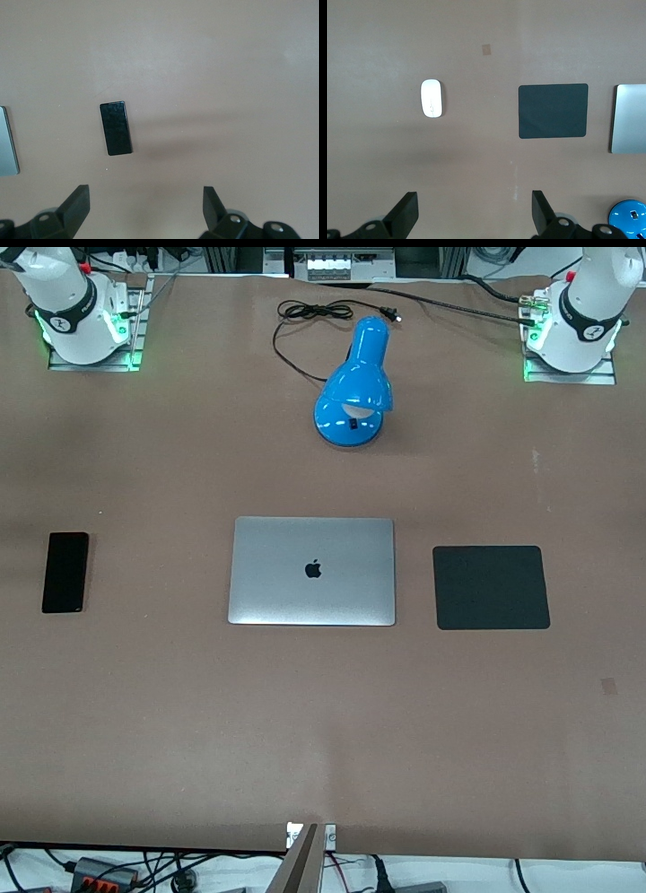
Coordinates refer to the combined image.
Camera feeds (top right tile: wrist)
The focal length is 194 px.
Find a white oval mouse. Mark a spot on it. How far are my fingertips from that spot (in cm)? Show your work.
Where the fingertips would meet: pixel (475, 194), depth ≈ 16.4 cm
White oval mouse: pixel (431, 98), depth ≈ 57.7 cm
Forward = object depth - fingertip depth = 57.7 - 16.4 = 41.3 cm
Right of the fingertips ≈ -15.7 cm
Down from the fingertips ≈ -13.1 cm
Straight-line distance = sqrt(forward^2 + right^2 + down^2) = sqrt(41.3^2 + (-15.7)^2 + (-13.1)^2) = 46.1 cm
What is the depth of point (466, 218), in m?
0.65
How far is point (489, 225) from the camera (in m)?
0.66
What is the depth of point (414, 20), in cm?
54.2
